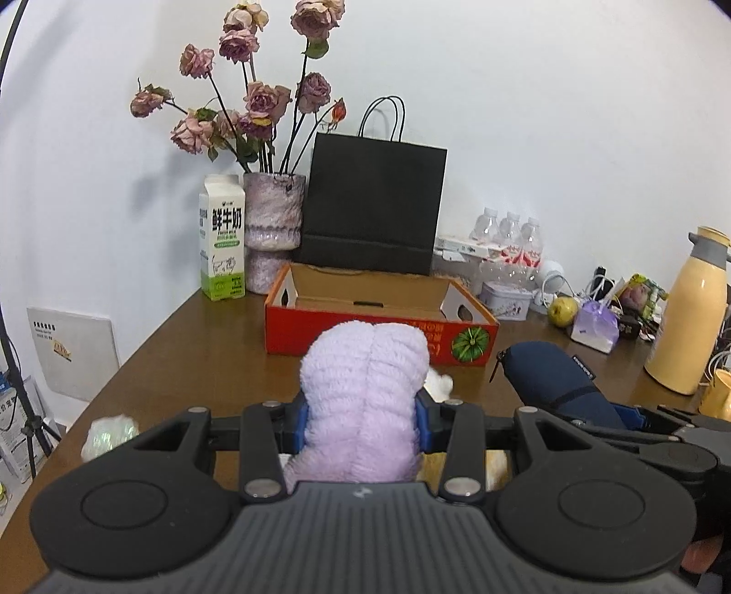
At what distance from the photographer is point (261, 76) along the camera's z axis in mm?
603

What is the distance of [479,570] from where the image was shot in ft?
0.12

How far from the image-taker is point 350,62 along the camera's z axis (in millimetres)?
609

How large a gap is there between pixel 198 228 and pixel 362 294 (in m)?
0.42

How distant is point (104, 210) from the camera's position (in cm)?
66.7

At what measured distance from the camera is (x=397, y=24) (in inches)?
22.67

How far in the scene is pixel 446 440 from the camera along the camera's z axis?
0.10 metres

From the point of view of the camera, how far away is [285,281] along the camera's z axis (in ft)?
1.85

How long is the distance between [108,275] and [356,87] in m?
0.78

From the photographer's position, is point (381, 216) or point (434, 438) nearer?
point (434, 438)

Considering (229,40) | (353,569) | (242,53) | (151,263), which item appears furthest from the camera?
(151,263)

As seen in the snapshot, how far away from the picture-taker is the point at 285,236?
0.63 meters

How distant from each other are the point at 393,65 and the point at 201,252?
1.868 ft

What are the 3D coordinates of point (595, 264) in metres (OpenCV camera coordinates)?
(0.667, -0.117, 0.814)

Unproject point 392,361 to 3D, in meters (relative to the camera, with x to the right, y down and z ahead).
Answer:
(0.011, 0.022, 0.128)

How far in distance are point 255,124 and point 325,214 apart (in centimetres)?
21.8

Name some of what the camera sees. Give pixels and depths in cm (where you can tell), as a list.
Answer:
- brown tabletop (151, 360): 38.6 cm
- fluffy lilac plush (365, 392): 11.8 cm
- crumpled iridescent wad (109, 436): 19.3 cm
- black paper bag (373, 205): 62.3 cm
- yellow thermos jug (691, 320)
- red cardboard box (306, 329): 43.9 cm

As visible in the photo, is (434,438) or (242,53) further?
(242,53)
